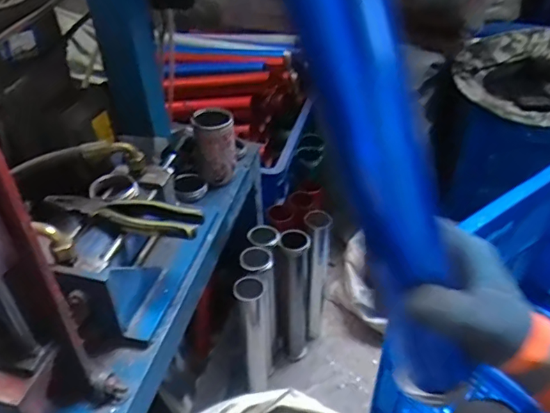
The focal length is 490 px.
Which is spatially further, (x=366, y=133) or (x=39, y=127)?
(x=39, y=127)

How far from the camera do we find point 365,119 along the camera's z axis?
0.877 feet

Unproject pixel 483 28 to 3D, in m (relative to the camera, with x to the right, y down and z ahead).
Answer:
(0.452, -0.387, 1.061)

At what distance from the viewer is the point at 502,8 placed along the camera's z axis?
1040 mm

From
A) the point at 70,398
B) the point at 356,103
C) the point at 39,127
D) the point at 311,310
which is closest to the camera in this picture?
the point at 356,103

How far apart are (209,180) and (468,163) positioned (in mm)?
578

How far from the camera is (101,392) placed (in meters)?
0.512

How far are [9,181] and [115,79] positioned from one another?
0.414 m

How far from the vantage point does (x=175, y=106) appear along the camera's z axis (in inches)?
39.39

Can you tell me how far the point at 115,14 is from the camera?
675 mm

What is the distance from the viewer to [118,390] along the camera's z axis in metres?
0.518

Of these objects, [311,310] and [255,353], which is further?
[311,310]

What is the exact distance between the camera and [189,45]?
1.168m

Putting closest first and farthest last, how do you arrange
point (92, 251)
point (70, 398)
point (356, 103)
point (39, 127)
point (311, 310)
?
point (356, 103) → point (70, 398) → point (92, 251) → point (39, 127) → point (311, 310)

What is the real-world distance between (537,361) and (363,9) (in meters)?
0.249

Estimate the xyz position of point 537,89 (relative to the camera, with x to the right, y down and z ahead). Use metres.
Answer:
(0.482, -0.216, 0.896)

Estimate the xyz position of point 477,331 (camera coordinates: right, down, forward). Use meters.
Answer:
(0.121, 0.074, 0.288)

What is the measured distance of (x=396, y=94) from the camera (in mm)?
261

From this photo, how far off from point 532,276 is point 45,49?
940 mm

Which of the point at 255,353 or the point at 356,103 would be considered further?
the point at 255,353

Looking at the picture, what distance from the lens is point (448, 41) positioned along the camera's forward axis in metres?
1.056

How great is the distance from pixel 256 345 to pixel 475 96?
0.628 m

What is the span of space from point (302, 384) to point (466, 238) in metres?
0.826
